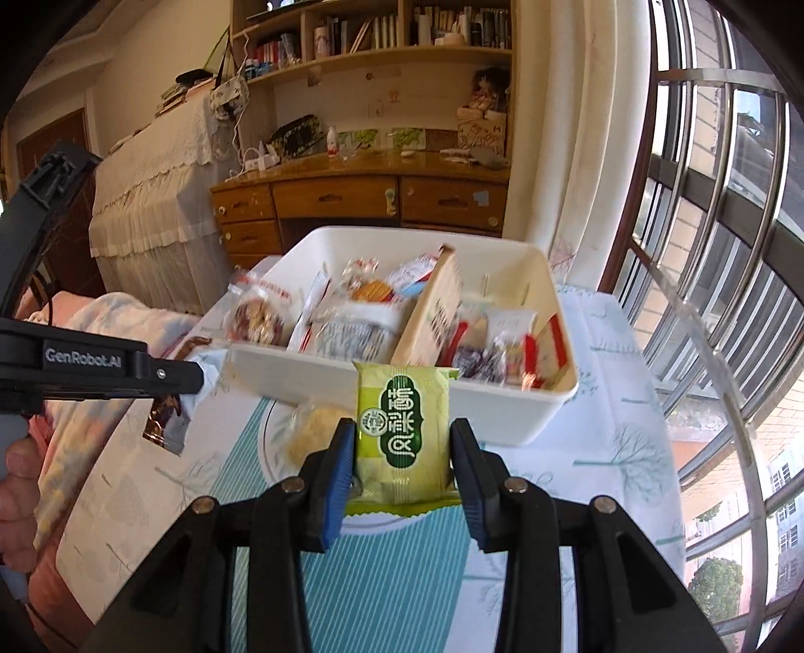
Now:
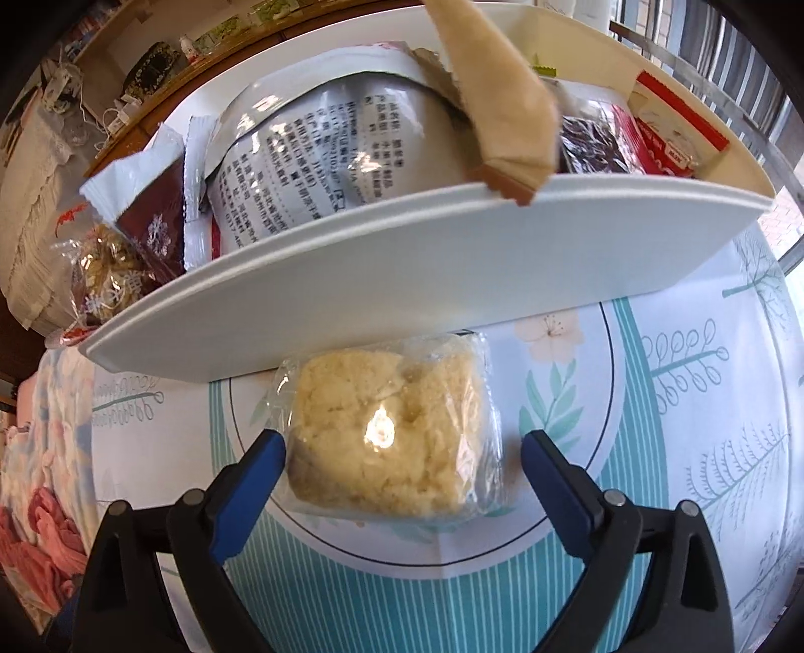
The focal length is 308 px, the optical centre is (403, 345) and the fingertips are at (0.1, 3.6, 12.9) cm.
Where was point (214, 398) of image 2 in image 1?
[262, 405]
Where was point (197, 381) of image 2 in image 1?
[258, 393]
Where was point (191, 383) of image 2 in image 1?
[253, 392]
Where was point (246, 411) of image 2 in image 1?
[276, 418]
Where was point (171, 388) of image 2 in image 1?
[239, 388]
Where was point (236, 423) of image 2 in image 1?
[267, 422]
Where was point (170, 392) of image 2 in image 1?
[237, 389]
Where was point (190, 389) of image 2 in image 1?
[250, 394]
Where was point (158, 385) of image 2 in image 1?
[232, 381]
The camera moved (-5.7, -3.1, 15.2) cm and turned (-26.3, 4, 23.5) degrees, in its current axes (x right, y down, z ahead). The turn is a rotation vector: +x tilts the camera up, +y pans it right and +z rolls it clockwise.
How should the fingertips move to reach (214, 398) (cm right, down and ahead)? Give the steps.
In image 1: (262, 405)
Lens distortion: too large to triangulate
Depth by eye: about 14.2 cm
Right of the camera: about -10.2 cm
Down from the camera: about 2.9 cm
From the fingertips = (right, down, depth) - fingertips = (-10.2, 2.9, 14.2) - (0.1, 3.6, 12.9) = (-10.3, -0.7, 1.3) cm
Between the fingers? no
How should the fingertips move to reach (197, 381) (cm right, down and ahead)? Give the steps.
In image 1: (258, 393)
Lens distortion: too large to triangulate
Depth by eye: about 13.8 cm
Right of the camera: about -11.1 cm
Down from the camera: about 1.9 cm
From the fingertips = (right, down, depth) - fingertips = (-11.1, 1.9, 13.8) - (0.1, 3.6, 12.9) = (-11.2, -1.7, 0.9) cm
Between the fingers? no
